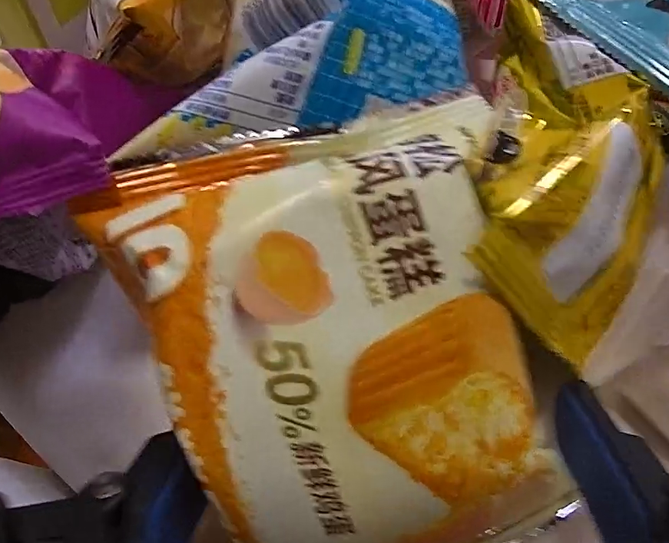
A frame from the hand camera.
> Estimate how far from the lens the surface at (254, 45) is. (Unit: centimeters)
about 11.6 cm
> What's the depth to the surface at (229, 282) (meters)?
about 0.078 m
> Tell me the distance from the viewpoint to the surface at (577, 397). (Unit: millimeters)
about 86 mm
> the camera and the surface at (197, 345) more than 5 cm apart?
yes
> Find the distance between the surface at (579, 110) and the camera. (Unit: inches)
about 3.7 in
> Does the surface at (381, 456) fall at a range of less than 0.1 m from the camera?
yes
